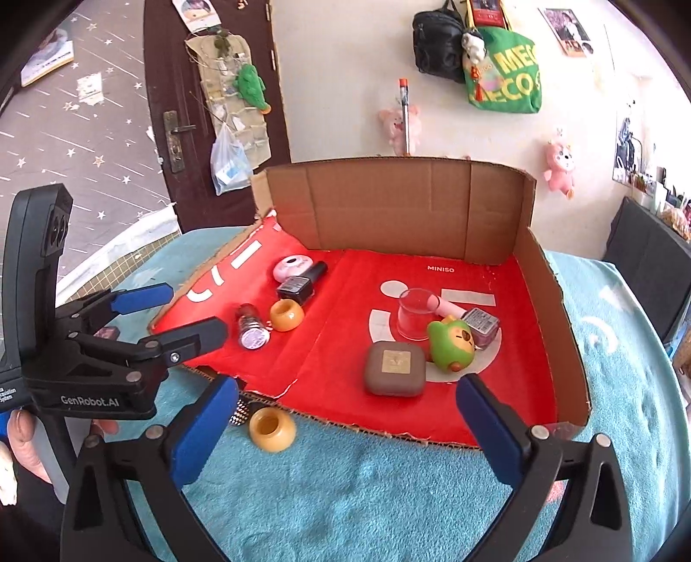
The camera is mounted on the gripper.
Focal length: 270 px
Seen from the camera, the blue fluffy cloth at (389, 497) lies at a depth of 14 centimetres.
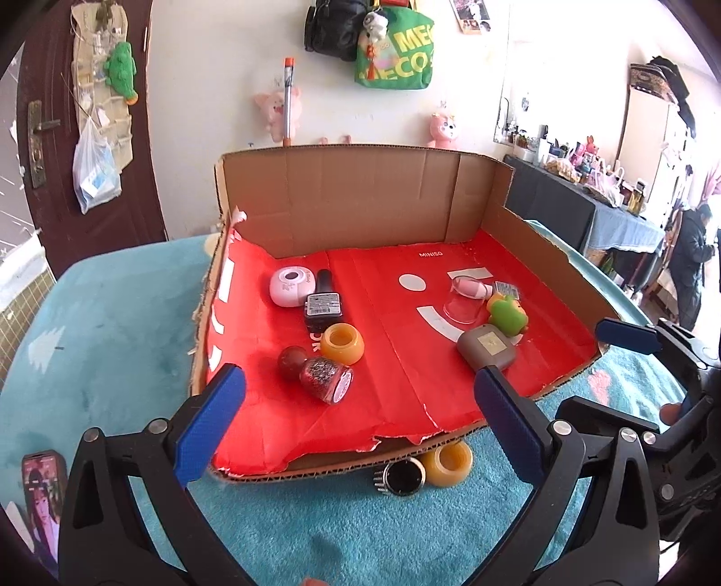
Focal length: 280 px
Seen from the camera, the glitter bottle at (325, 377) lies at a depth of 18 centimetres.
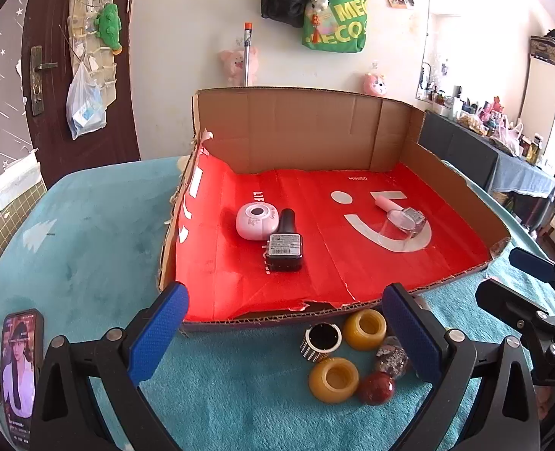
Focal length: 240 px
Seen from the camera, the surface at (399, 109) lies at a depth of 32 centimetres.
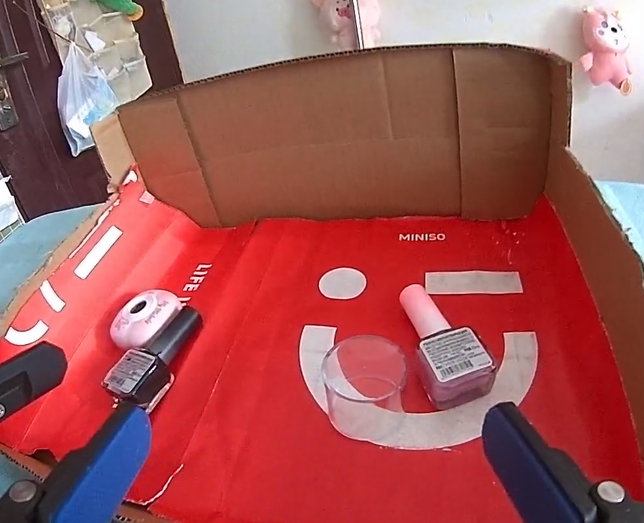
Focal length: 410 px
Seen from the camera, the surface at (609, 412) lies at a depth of 14 centimetres.
